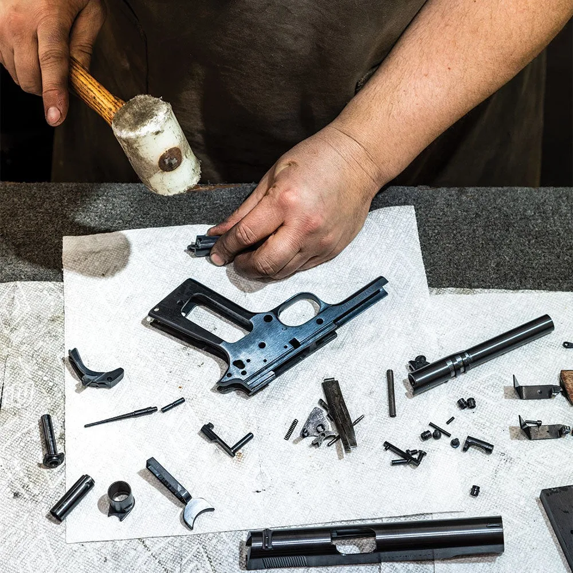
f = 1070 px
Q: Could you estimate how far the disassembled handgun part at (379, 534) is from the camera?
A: approximately 78.3 cm
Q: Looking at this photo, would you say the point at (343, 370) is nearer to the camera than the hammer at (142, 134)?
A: nope
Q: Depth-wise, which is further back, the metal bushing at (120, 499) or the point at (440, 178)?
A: the point at (440, 178)
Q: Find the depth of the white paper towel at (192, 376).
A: approximately 86.3 cm
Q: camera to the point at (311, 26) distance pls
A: approximately 87.5 cm
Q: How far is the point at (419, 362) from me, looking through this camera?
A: approximately 86.8 cm
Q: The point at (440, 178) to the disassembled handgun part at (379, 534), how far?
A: approximately 40.3 cm
